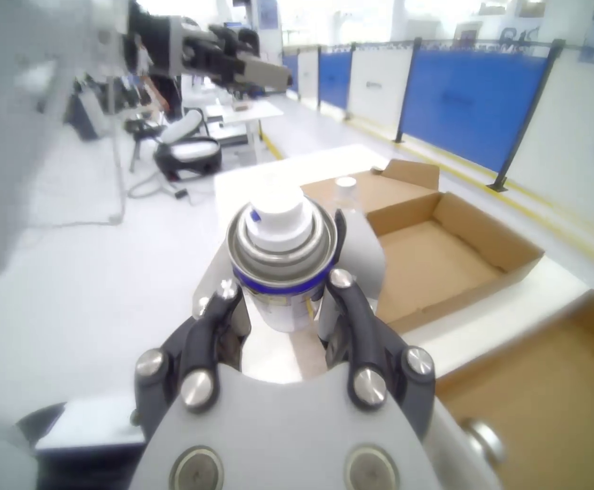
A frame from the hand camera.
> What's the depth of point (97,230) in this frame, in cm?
about 191.8cm
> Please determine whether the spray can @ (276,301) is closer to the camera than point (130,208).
yes
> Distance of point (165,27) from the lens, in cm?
about 17.8cm
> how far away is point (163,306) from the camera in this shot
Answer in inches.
about 51.0in
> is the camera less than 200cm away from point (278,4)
no
